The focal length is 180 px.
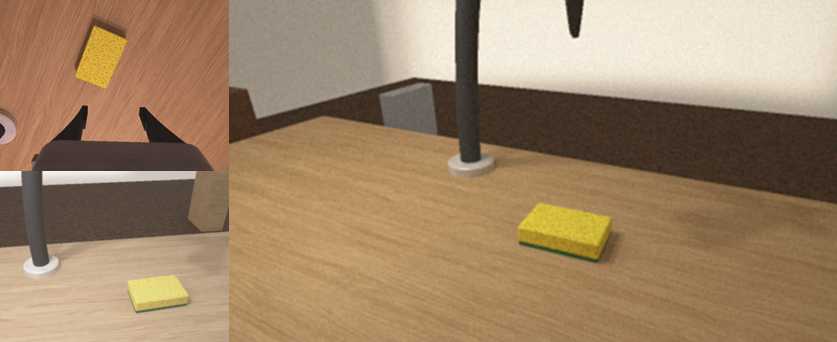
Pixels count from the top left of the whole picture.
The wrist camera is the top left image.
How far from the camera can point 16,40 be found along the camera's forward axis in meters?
0.38

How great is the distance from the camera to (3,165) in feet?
1.59

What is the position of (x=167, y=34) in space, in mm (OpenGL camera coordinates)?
(115, 111, -411)

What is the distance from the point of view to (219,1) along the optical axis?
0.40m

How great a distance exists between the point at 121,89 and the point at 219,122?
11.02 inches

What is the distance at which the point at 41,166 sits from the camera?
0.218ft

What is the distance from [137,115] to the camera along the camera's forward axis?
0.47 meters

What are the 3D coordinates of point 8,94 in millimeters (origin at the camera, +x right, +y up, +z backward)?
(-253, -21, -421)

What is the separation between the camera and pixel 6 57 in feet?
1.29

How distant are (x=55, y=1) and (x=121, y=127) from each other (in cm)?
33.3

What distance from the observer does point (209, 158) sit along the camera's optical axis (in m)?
0.54

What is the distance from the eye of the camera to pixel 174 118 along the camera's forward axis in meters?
0.48
